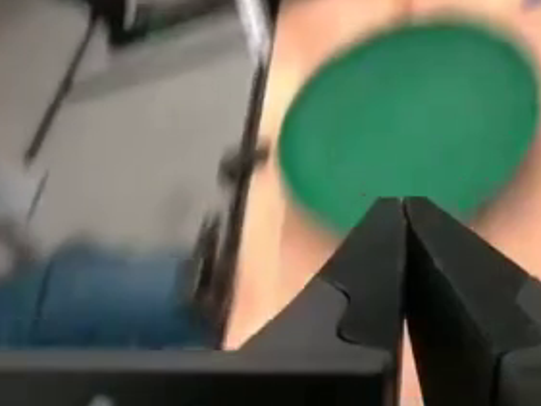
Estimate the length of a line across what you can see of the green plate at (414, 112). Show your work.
Real span: about 24.2 cm
Opposite edges: (280, 140), (540, 108)
Apparent span = sqrt((540 - 280)^2 + (140 - 108)^2) = 262 px
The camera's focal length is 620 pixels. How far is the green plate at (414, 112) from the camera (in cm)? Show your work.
Distance = focal length * real span / apparent span = 620 * 24.2 / 262 = 57.3 cm
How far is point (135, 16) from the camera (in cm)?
89.3
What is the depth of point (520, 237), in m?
0.47
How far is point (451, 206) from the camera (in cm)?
51.1
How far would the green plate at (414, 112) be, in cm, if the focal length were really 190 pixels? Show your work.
Distance = focal length * real span / apparent span = 190 * 24.2 / 262 = 17.5 cm
